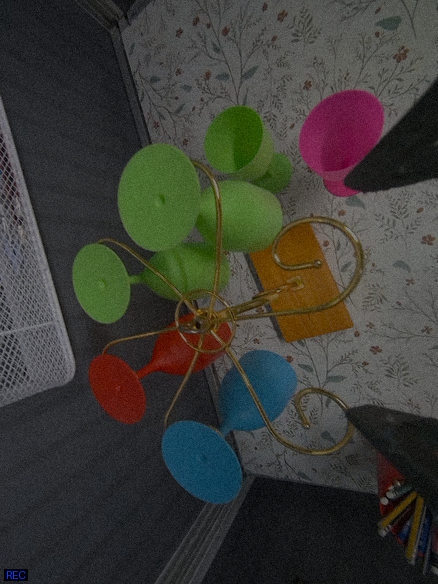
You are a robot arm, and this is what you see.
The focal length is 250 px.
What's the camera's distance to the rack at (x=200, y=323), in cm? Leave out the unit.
20.4
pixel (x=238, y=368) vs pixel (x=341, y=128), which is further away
pixel (x=341, y=128)
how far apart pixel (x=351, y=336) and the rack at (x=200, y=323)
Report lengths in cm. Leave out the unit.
35.5
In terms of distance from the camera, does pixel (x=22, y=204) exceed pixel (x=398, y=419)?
Yes.
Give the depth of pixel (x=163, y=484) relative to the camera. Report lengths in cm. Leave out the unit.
46.6
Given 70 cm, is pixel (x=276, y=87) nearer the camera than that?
Yes.
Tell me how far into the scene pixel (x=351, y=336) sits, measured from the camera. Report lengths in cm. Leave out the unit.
45.5
